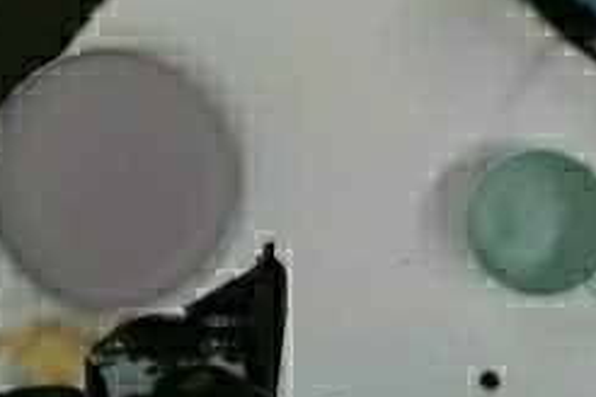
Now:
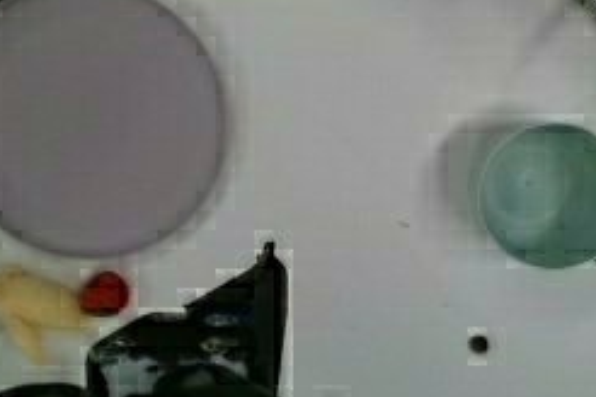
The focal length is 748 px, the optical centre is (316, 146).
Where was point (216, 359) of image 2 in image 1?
on the gripper
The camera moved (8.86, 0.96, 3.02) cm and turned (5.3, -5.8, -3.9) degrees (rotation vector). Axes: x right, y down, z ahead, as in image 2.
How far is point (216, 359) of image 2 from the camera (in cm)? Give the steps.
In image 1: it moves with the camera, so can't triangulate
Estimated depth ≈ 11.0 cm
